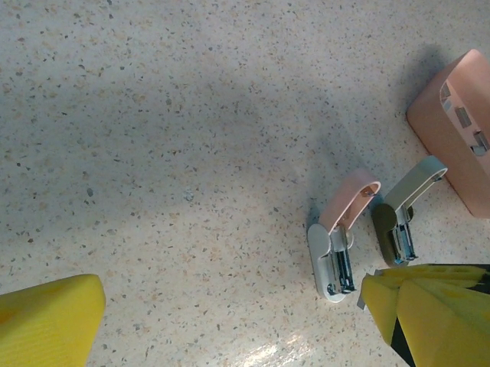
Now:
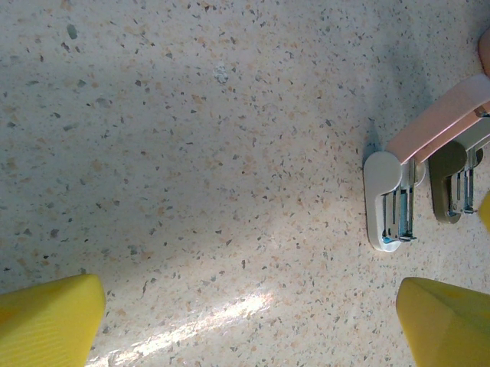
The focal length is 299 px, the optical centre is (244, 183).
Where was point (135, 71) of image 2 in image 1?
[130, 207]
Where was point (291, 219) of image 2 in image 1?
[253, 288]
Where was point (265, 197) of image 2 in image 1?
[230, 275]
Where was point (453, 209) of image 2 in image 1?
[399, 257]
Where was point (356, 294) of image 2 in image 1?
[318, 340]
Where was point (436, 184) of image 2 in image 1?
[381, 238]
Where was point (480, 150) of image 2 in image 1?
[410, 207]
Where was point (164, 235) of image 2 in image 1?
[157, 314]
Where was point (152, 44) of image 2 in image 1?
[140, 186]
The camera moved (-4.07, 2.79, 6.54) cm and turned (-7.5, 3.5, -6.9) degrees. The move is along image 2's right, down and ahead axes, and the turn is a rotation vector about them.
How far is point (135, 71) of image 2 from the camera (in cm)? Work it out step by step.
In image 1: (130, 207)
Lens distortion: small
With the camera's turn undone = (130, 207) rotated by (7.5, -3.5, 6.9) degrees = (109, 153)
Shift in y = 153 − 71 = 82 px
Pixels from centre = 153 − 183 = -30 px
Depth = (focal length × move down − pixels from centre × move ahead) / shift = (299 × 2.79 − (-30) × 6.54) / 82 = (834.21 − (-196.2)) / 82 = 1030.41 / 82 = 12.6 cm
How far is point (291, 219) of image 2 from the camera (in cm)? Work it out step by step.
In image 1: (253, 288)
Lens distortion: small
With the camera's turn undone = (253, 288) rotated by (7.5, -3.5, 6.9) degrees = (225, 245)
Shift in x = 225 − 291 = -66 px
Pixels from centre = 225 − 244 = -19 px
Depth = (focal length × move right − pixels from centre × move ahead) / shift = (299 × (-4.07) − (-19) × 6.54) / (-66) = (-1216.93 − (-124.26)) / (-66) = -1092.67 / (-66) = 16.6 cm
